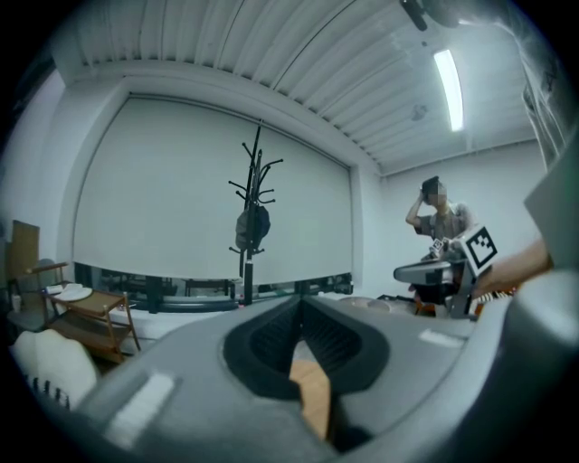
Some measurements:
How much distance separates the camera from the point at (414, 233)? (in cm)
208.0 cm
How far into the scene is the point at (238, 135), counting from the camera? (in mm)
1247 mm
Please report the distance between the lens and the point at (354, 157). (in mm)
2040 mm
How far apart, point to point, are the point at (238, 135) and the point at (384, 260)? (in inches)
122.0 in
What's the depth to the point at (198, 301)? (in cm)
109.5 cm
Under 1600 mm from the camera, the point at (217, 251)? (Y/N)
Y
